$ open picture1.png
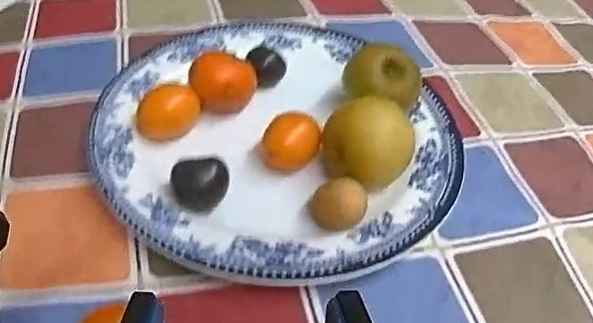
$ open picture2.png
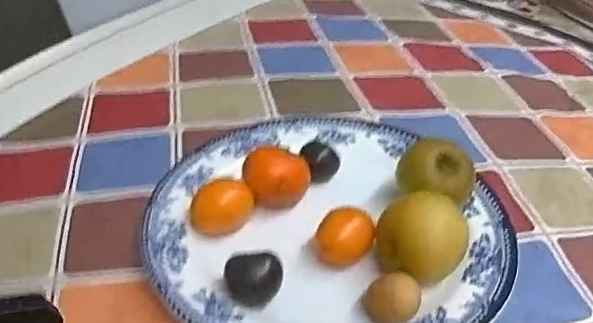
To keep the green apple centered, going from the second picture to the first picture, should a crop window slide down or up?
Up.

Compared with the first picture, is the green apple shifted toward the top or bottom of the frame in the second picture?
Bottom.

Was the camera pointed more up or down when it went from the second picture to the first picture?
Down.

